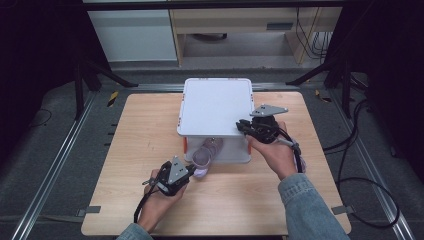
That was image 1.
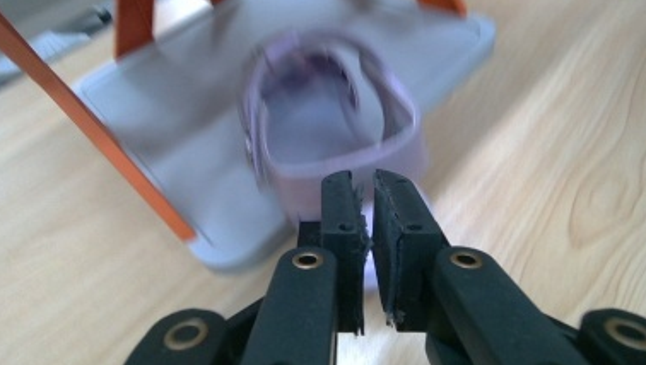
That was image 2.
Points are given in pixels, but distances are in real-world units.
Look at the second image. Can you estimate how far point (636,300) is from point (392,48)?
0.198 m
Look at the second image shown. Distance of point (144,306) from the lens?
0.183 m
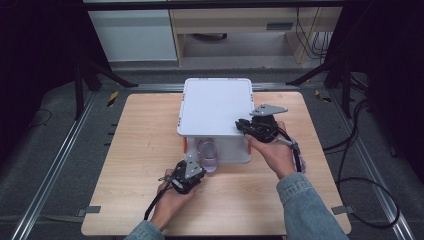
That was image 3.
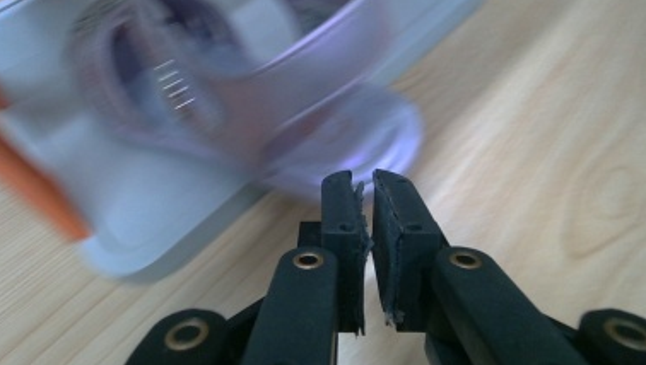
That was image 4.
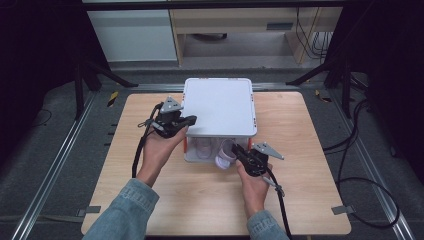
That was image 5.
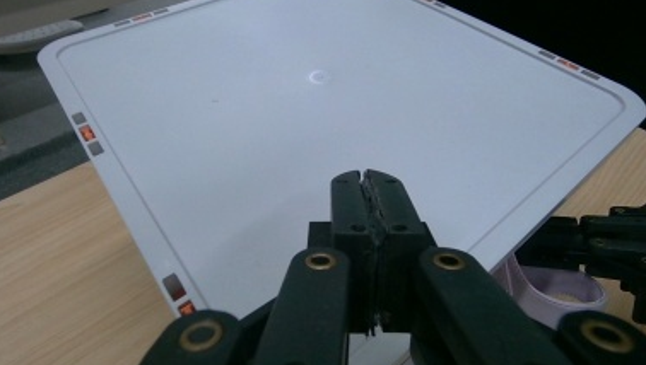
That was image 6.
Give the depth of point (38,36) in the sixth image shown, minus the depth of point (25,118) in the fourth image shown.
1.316 m
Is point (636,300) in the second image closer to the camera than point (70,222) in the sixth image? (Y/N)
Y
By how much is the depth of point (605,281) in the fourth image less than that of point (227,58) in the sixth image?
0.097 m
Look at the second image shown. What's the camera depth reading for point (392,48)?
0.261 m
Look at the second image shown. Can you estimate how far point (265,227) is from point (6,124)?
0.292 m
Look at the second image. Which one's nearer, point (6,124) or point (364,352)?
point (364,352)
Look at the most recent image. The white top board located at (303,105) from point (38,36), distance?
1.835 m
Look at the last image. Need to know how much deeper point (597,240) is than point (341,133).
0.040 m
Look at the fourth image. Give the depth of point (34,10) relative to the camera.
0.249 m
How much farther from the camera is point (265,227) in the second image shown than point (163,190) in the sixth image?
0.035 m
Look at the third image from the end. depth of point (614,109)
0.152 m
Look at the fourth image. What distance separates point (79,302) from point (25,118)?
0.109 m
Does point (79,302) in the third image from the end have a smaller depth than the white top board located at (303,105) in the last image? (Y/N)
Y
